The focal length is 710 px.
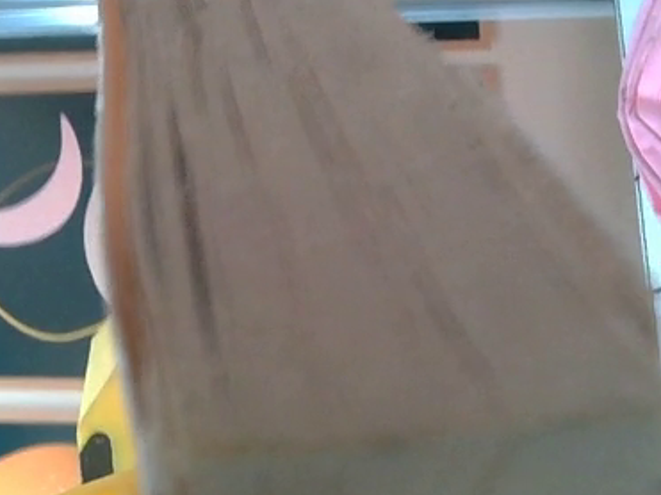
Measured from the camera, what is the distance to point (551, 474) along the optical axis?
5.0 centimetres

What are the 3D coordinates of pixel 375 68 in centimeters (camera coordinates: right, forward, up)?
(0.4, 6.9, 1.7)

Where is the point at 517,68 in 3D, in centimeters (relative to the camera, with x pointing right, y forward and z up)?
(19.1, 73.7, 18.4)

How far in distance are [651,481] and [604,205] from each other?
682mm

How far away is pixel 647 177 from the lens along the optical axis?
0.44 meters

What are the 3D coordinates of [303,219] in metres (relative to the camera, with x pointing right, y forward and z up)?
(-0.002, 0.058, 0.002)

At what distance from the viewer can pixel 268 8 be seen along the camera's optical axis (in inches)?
2.85

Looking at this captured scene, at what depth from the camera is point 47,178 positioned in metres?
0.71

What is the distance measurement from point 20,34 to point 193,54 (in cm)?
76.5

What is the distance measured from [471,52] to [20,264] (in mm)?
514

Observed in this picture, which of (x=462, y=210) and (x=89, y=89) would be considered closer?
(x=462, y=210)

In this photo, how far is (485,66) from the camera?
2.432 feet

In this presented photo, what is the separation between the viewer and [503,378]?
0.05 m

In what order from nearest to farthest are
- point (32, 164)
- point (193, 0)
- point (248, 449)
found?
1. point (248, 449)
2. point (193, 0)
3. point (32, 164)

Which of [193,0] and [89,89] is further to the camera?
[89,89]

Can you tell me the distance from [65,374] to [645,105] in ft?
1.80

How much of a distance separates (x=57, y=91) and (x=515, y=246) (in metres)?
0.75

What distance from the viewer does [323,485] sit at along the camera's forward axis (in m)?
0.05

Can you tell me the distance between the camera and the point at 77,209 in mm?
699

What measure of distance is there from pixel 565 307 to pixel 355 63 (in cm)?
3.1

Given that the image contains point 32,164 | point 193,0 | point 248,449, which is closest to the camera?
point 248,449

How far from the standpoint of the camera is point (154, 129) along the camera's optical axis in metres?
0.06
